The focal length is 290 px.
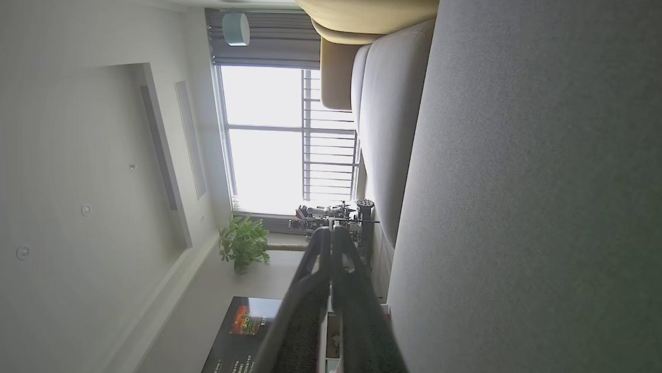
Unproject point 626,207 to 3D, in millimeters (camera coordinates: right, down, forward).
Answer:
(121, 8, 115)

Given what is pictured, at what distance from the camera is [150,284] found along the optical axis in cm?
255.1

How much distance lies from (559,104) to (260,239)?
3.65 metres

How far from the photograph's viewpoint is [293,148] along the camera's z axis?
3.93m

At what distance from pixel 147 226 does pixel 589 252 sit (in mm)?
2951

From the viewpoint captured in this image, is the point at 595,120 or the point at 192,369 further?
the point at 192,369

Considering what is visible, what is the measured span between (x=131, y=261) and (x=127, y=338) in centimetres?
57.4

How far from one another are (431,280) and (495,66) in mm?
234

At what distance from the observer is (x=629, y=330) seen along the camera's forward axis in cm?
11.7

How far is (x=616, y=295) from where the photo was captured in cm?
12.2

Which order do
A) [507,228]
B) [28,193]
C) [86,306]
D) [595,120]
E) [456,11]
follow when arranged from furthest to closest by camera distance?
1. [86,306]
2. [28,193]
3. [456,11]
4. [507,228]
5. [595,120]

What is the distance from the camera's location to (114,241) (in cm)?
209.2

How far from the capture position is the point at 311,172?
408.4cm

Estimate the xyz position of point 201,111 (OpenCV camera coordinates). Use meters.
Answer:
(-1.423, -0.825, 3.163)

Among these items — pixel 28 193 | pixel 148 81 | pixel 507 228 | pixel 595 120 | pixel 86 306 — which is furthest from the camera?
pixel 148 81

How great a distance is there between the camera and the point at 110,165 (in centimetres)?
202.6

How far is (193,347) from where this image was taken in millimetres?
2631

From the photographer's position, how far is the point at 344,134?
3.89m

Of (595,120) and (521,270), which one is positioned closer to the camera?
(595,120)

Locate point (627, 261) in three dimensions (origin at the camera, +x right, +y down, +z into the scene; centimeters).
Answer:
(12.3, 3.1, 11.6)

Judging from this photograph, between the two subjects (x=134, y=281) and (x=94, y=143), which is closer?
(x=94, y=143)

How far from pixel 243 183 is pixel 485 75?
4.10 m

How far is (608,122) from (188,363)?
10.443 feet
